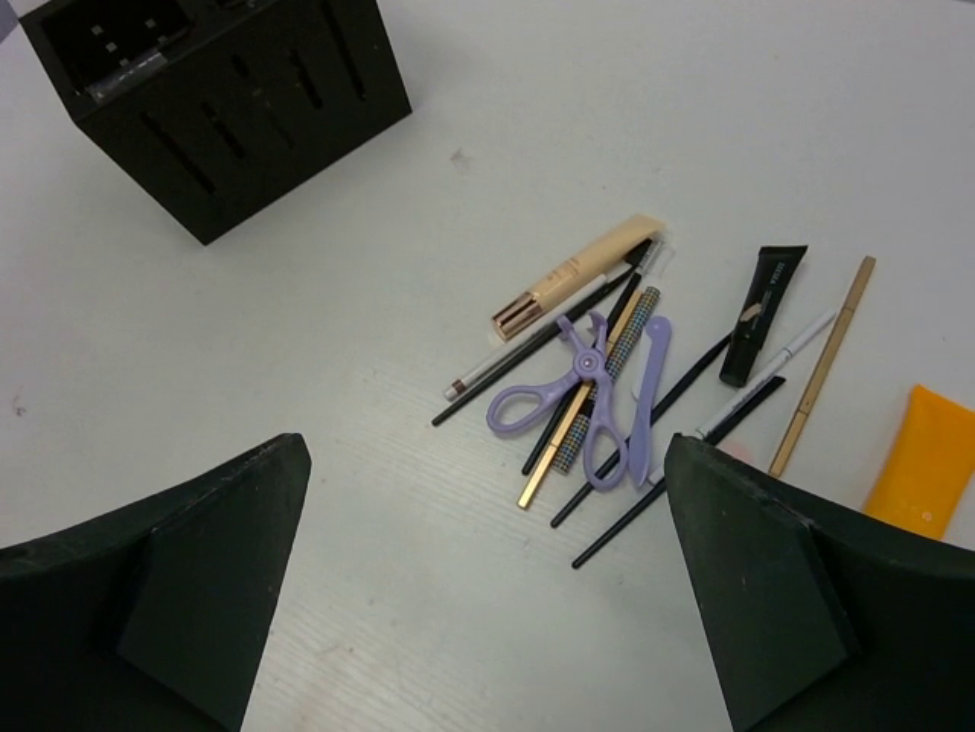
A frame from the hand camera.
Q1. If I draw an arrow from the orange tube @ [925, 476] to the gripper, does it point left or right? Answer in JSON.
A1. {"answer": "left"}

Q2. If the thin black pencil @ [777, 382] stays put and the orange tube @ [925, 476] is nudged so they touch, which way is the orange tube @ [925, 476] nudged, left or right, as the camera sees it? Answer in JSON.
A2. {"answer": "left"}

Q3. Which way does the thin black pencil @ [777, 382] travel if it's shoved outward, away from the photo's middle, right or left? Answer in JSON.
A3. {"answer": "right"}

